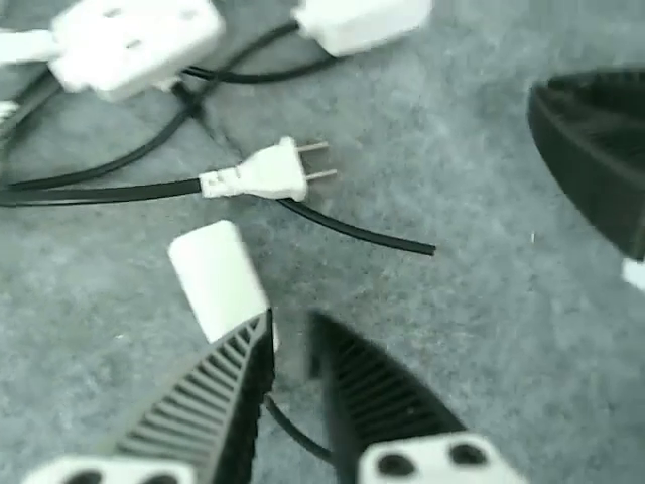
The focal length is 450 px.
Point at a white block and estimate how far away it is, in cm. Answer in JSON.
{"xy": [217, 276], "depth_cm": 16.8}
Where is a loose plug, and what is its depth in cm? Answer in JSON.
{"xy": [268, 172], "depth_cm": 17.7}
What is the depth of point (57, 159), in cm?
17.9
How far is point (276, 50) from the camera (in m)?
0.199
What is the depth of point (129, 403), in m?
0.171
